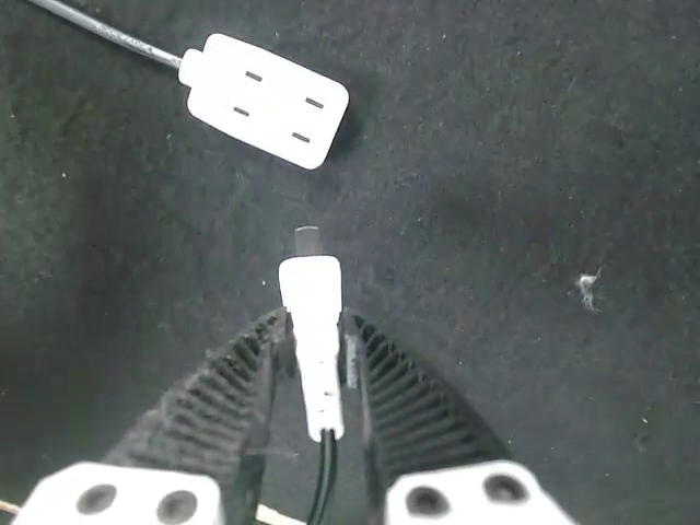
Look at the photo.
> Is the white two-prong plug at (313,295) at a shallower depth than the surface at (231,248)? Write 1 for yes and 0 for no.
1
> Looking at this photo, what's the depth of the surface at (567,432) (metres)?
Estimated at 0.219 m.
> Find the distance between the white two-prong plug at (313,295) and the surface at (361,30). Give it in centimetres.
Just about 10.2 cm.
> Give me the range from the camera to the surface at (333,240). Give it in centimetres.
Roughly 19.5 cm from the viewpoint.
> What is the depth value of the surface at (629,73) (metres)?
Its depth is about 0.174 m.
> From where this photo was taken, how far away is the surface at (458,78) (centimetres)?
Looks like 17.6 cm.
